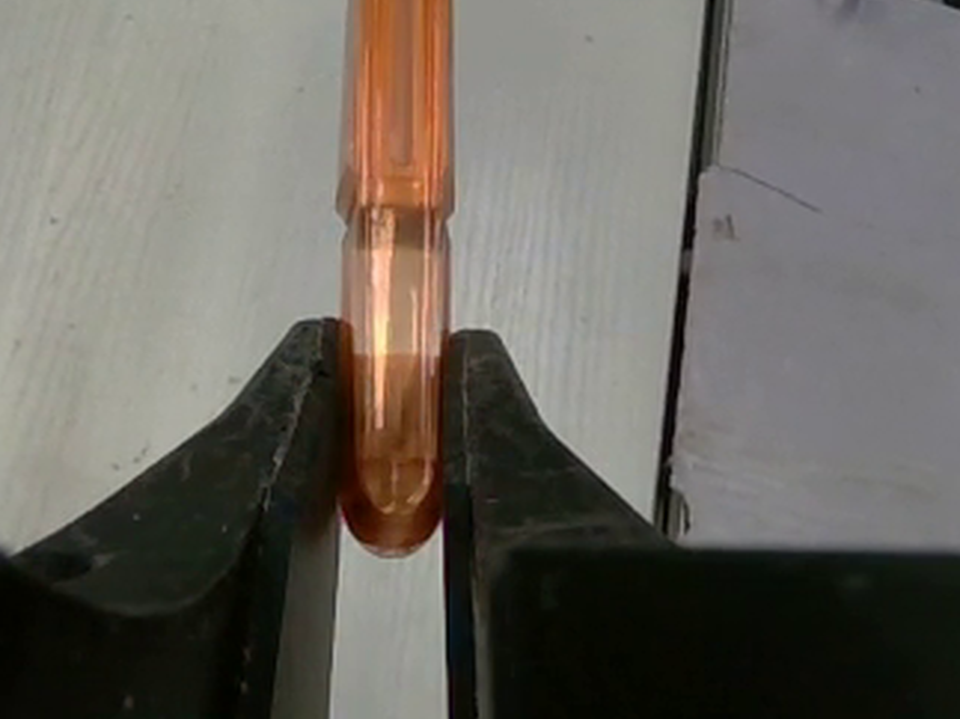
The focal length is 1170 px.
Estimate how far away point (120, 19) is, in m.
0.372
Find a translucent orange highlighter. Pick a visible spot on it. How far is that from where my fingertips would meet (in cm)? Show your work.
Where the fingertips would meet: at (402, 356), depth ≈ 14.9 cm
Translucent orange highlighter: at (396, 126), depth ≈ 13.7 cm
Forward = object depth − fingertip depth = 13.7 − 14.9 = -1.2 cm
Right of the fingertips ≈ 0.0 cm
Down from the fingertips ≈ -2.8 cm
Straight-line distance = √(forward² + right² + down²) = √((-1.2)² + 0.0² + (-2.8)²) = 3.0 cm
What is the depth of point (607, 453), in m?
0.365
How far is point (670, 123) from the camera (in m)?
0.403
